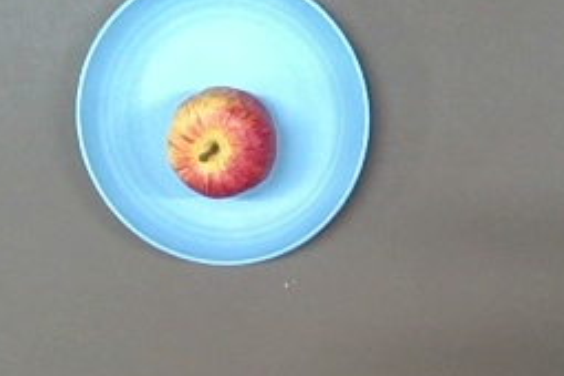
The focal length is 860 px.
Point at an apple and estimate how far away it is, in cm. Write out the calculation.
Pixel: (220, 129)
Opposite edges: (222, 87), (222, 195)
Apparent size = 195 - 87 = 108 px
Physical size ≈ 6.9 cm
Depth = focal length × physical size / apparent size = 860 × 6.9 / 108 = 54.9 cm
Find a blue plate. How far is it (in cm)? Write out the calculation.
Pixel: (211, 27)
Opposite edges: (78, 116), (368, 116)
Apparent size = 368 - 78 = 290 px
Physical size ≈ 19.8 cm
Depth = focal length × physical size / apparent size = 860 × 19.8 / 290 = 58.7 cm
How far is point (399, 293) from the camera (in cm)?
63.4
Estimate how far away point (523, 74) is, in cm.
59.6
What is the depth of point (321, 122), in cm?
59.4
